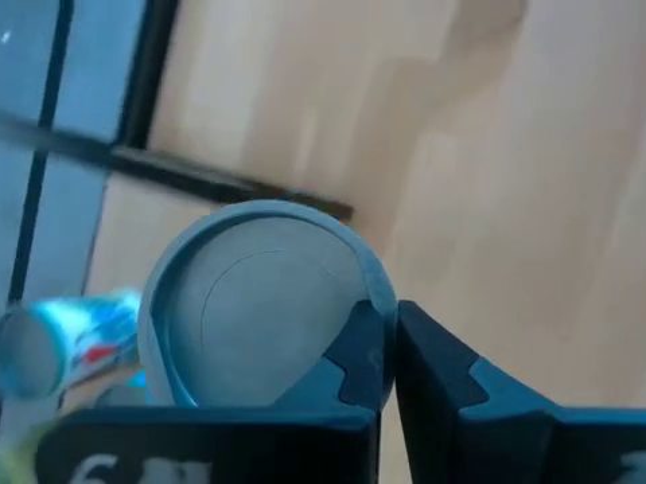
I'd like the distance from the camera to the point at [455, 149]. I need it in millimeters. approx. 312 millimeters
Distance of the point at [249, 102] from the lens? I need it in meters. approx. 0.370 meters
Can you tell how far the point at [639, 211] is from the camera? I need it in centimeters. approx. 27.0 centimeters
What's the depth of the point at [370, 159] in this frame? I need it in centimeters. approx. 33.4 centimeters
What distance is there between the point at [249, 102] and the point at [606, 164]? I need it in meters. approx. 0.273 meters
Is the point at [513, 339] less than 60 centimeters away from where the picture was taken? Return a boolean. true
